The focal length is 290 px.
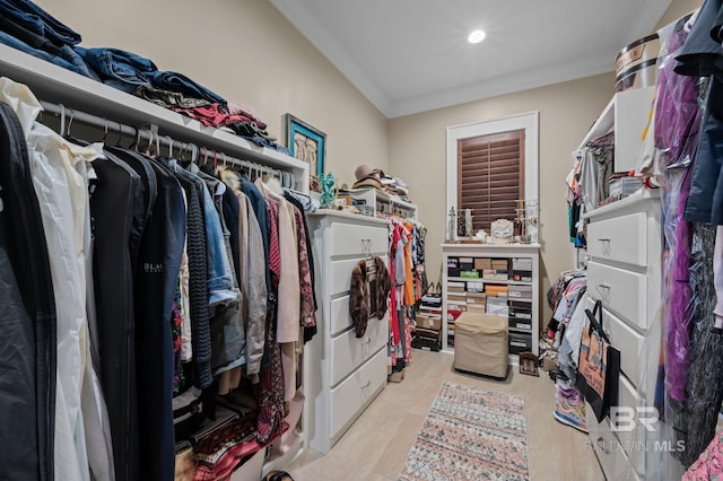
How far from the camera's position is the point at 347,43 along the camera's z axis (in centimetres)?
254

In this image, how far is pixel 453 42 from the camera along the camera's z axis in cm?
250

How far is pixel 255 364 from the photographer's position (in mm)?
1096

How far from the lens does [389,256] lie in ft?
8.10

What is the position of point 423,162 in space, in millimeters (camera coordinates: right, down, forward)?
(759, -968, 3592)

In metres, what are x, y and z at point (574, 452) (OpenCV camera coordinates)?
(1.19, 1.18, 1.62)

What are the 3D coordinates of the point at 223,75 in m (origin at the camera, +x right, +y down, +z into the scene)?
(-0.79, -0.95, 1.67)

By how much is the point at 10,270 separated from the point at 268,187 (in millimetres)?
904

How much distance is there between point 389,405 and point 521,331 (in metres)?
1.57

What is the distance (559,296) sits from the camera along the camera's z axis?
2342 mm

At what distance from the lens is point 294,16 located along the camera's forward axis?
211 cm

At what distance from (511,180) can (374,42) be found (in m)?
1.94

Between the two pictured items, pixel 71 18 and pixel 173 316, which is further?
pixel 71 18

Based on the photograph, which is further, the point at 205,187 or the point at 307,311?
the point at 307,311

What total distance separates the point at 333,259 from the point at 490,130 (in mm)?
2560

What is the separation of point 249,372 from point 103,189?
2.46 feet

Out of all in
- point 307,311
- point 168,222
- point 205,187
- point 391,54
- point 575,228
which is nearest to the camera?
point 168,222

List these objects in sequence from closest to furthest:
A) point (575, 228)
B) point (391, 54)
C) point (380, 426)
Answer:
point (380, 426) < point (575, 228) < point (391, 54)

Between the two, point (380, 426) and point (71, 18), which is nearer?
point (71, 18)

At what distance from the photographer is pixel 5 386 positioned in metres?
0.49

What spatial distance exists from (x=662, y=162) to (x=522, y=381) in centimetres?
216

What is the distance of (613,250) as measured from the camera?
4.10ft

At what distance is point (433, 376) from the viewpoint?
8.32 feet
